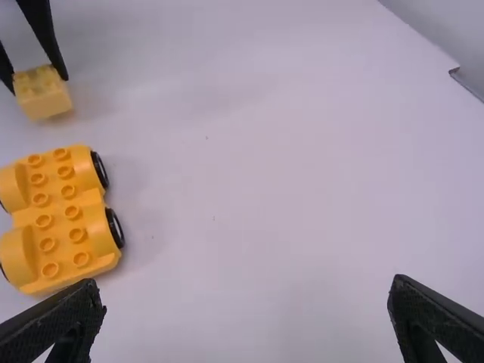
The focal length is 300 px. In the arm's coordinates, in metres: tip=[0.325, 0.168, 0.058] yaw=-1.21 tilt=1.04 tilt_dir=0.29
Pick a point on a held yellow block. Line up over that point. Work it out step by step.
Held yellow block: pixel (41, 94)
Going straight down, the gripper lands at: (227, 333)
Error right in the image: about -0.144 m
Error up in the image: about 0.156 m
Image right, in the arm's axes = (cos(yaw), sin(yaw)) = (cos(-1.21), sin(-1.21)) = (0.353, -0.936)
Image up, in the arm's axes = (-sin(yaw), cos(yaw)) = (0.936, 0.353)
Move = error right * image right + error up * image up = -0.144 * (0.353, -0.936) + 0.156 * (0.936, 0.353) = (0.095, 0.190) m
Target = tip + move = (0.325, 0.168) + (0.095, 0.190) = (0.420, 0.358) m
Distance to move = sqrt(0.095^2 + 0.190^2) = 0.212 m
Already lined up (within 0.02 m)? 0.212 >= 0.02, so no
